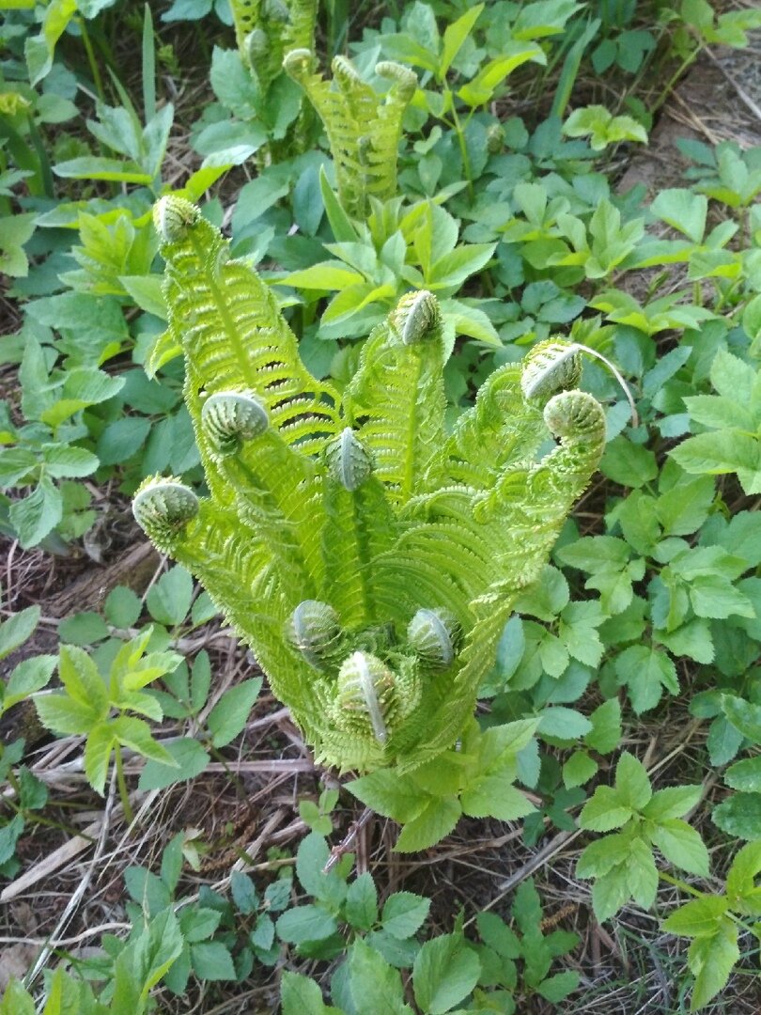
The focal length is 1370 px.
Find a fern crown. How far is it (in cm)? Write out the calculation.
Position in the image: (362, 502)
Opposite edges: (170, 197), (471, 712)
Size in pixels = √((471 − 170)² + (712 − 197)²) = 597 px
Actual size ≈ 38.0 cm
Depth = focal length × actual size ÷ size in pixels = 1370 × 38.0 ÷ 597 = 87.2 cm
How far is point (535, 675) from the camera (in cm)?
100.0
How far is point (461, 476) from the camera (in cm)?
92.1
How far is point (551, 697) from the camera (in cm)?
100.4
